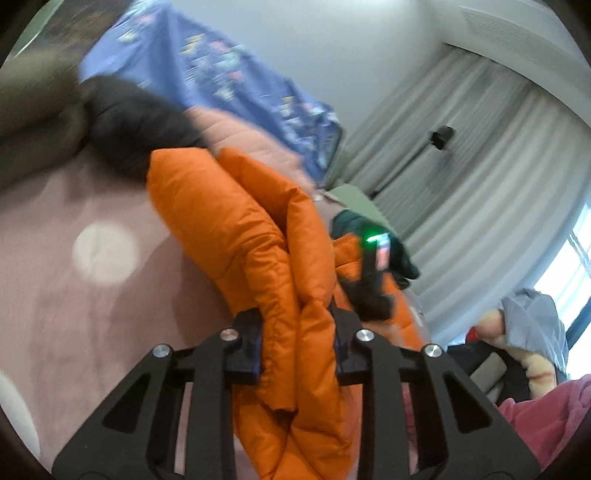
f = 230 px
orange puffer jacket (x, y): (236, 229)
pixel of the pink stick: can't see any pink stick
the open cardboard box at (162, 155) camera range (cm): open cardboard box not found
